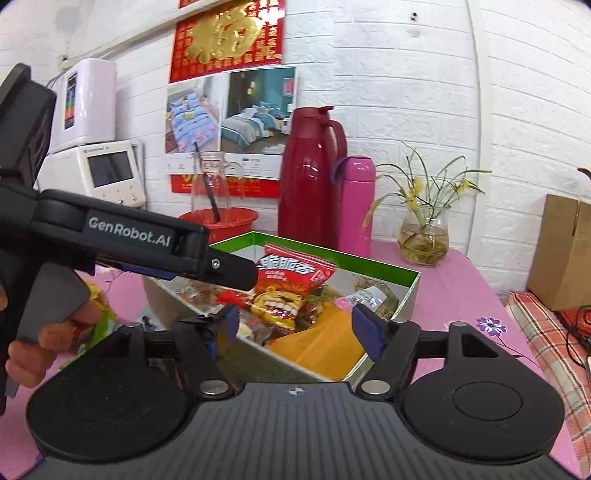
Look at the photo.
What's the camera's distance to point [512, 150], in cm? 47.9 centimetres
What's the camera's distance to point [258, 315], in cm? 25.8 centimetres
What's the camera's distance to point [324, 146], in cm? 52.7 centimetres
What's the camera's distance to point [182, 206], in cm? 78.3 centimetres
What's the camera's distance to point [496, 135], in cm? 48.4 centimetres
